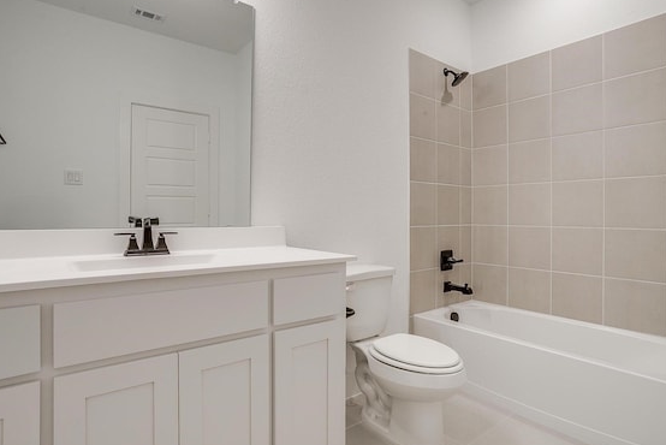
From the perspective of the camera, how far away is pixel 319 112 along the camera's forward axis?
1934 mm

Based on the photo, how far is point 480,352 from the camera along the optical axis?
211 cm

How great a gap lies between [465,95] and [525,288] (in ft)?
4.61

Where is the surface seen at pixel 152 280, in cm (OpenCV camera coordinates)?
(-47, 15, 97)

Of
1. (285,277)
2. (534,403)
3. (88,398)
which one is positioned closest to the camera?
(88,398)

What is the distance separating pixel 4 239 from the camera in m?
1.19

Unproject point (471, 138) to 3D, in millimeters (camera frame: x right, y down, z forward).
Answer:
(1021, -616, 2753)

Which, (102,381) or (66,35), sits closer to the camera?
(102,381)

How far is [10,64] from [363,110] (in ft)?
5.03

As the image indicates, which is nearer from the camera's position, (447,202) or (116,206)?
(116,206)

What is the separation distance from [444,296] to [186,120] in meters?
1.95

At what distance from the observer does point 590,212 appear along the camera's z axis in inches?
85.7

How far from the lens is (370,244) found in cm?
216

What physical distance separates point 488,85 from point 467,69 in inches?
8.4

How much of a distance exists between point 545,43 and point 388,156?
1267mm

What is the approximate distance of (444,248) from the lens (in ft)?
8.40

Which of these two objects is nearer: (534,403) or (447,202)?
(534,403)

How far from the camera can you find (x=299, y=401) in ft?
4.07

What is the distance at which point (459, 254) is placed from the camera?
105 inches

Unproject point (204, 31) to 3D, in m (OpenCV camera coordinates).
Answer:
(-0.55, -0.82, 1.61)

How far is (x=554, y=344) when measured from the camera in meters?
2.28

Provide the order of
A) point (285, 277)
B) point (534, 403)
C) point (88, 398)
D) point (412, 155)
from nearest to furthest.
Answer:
point (88, 398), point (285, 277), point (534, 403), point (412, 155)

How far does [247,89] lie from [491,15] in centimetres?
199
